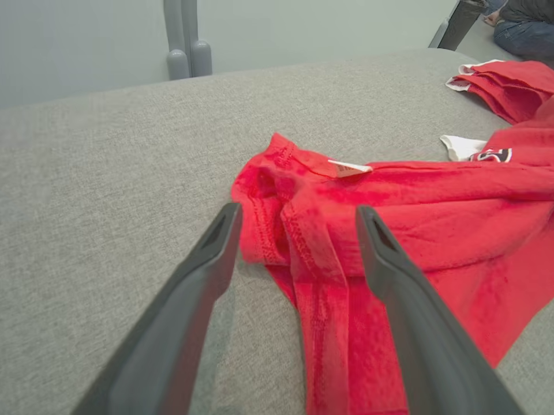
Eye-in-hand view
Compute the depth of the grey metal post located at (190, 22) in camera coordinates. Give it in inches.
20.0 inches.

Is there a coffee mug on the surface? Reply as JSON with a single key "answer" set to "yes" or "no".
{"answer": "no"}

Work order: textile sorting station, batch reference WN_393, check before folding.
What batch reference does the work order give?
WN_393

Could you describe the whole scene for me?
Two dark gripper fingers reach over a crumpled red cloth item lying on a grey, textured surface. More red fabric with white parts lies off to the right. Behind it are a pale wall, some grey upright parts and, in the top right corner, part of a person in blue trousers.

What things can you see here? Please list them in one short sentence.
Red fabric with white parts, two dark gripper fingers, a grey surface, a pale wall, grey upright parts and part of a person in blue trousers.

